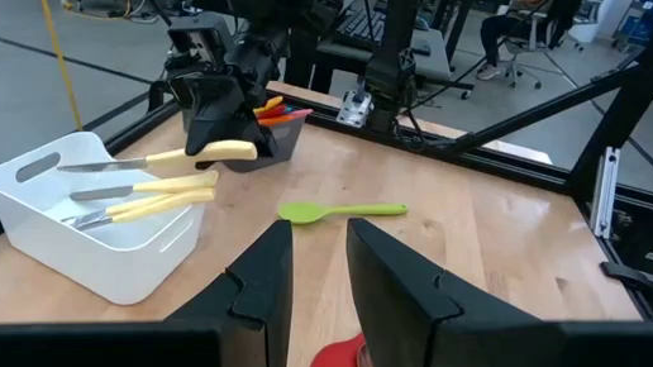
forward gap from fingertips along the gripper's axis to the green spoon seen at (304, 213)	39.3 cm
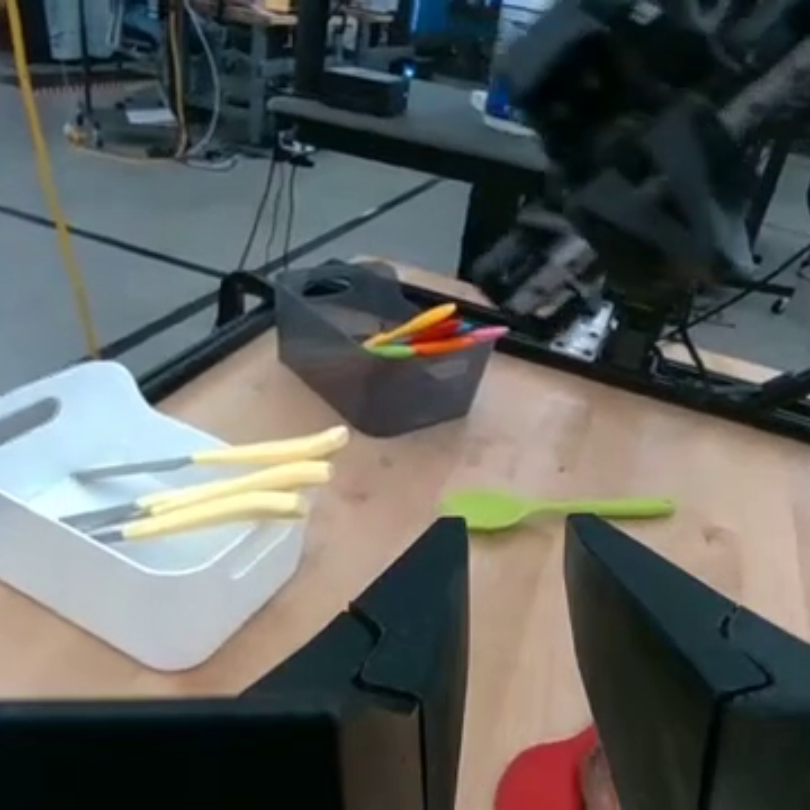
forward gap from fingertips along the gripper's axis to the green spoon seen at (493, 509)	39.6 cm
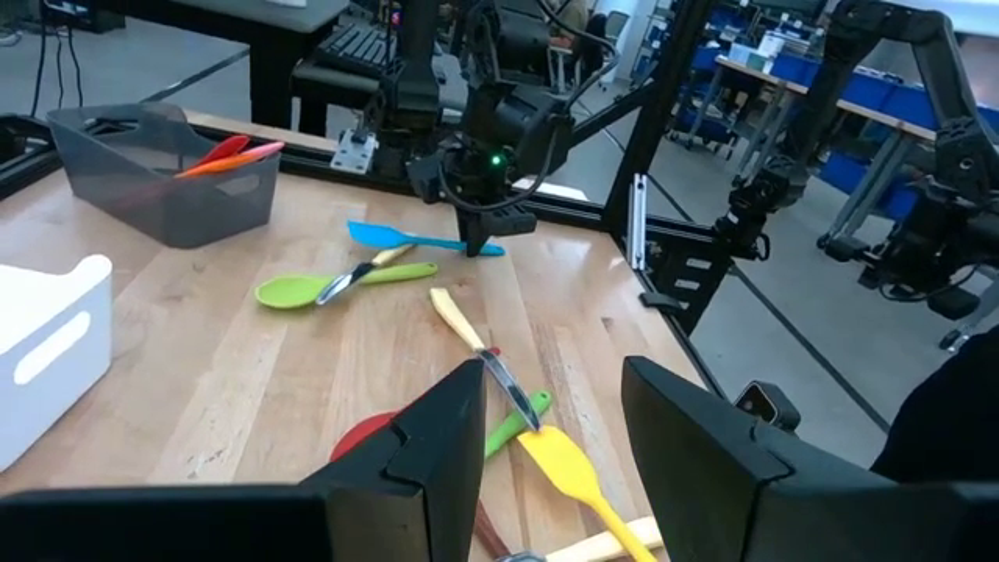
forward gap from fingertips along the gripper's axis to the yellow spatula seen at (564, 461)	20.8 cm
